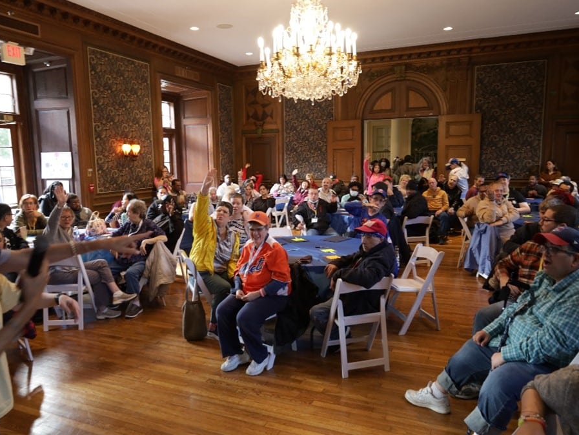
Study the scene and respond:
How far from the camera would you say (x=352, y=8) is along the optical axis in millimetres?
7433

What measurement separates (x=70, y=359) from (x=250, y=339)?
1.65 meters

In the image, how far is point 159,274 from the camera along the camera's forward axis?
189 inches

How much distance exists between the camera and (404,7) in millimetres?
7460

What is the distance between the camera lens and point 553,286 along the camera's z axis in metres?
2.24

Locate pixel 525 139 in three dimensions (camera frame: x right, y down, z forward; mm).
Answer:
(5481, -1805, 10071)

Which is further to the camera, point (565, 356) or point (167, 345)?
point (167, 345)

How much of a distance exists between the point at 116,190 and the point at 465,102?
323 inches

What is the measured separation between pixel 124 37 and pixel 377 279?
23.8 ft

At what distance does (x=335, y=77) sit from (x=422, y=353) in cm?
433

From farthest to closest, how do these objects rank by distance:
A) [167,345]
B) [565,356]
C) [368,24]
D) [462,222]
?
[368,24], [462,222], [167,345], [565,356]

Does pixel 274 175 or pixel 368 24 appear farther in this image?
pixel 274 175

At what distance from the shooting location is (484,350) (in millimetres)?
2601

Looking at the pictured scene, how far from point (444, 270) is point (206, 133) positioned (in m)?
7.35

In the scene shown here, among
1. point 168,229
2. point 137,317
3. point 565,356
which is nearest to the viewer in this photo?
point 565,356

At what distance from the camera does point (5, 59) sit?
6.00m

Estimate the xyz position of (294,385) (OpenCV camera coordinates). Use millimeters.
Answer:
(37, 1260, 3187)

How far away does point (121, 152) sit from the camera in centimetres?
811

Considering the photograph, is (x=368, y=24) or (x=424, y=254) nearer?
(x=424, y=254)

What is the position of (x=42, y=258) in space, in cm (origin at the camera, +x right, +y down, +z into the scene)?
(-64, 11, 107)

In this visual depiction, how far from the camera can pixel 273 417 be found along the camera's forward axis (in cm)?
277

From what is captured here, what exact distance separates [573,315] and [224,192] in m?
7.72

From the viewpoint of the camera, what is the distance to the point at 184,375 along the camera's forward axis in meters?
3.34
